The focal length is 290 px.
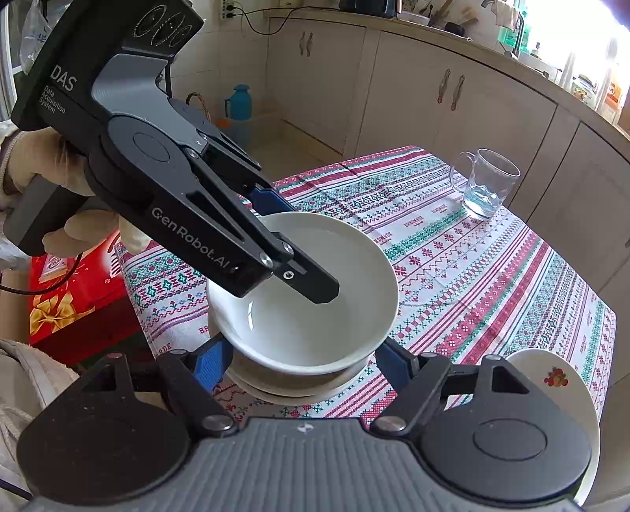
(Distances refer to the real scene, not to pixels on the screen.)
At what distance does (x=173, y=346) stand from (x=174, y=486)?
8.73 inches

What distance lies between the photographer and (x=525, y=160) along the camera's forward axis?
0.711m

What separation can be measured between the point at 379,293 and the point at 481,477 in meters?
0.117

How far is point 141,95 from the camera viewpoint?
4.15 inches

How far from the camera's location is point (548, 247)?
39.6 cm

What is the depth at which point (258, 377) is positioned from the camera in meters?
0.134

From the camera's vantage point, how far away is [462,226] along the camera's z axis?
39.8 centimetres

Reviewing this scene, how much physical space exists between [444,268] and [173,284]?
1.023 ft

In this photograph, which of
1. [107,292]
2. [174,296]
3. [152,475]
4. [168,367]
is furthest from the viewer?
[107,292]

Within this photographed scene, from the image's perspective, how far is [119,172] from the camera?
7.2 centimetres

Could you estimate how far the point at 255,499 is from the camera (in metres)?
0.036

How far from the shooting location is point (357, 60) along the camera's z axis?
1.047 metres

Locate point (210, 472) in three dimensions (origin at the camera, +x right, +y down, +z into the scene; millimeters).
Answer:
(-17, 36, 42)

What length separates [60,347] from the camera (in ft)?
1.132

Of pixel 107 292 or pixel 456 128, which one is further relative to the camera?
pixel 456 128

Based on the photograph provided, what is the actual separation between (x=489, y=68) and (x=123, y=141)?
1069 mm

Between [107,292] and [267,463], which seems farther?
[107,292]

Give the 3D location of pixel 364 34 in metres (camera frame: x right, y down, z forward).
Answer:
(0.248, -1.012, 0.935)

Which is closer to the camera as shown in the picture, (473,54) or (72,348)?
(72,348)

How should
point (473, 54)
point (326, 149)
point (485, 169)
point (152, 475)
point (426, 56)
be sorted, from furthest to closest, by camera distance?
point (326, 149) → point (426, 56) → point (473, 54) → point (485, 169) → point (152, 475)

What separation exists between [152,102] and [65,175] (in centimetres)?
5.6

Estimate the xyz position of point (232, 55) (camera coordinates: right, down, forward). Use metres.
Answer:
(-0.433, -1.257, 1.336)

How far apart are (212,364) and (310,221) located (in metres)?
0.102
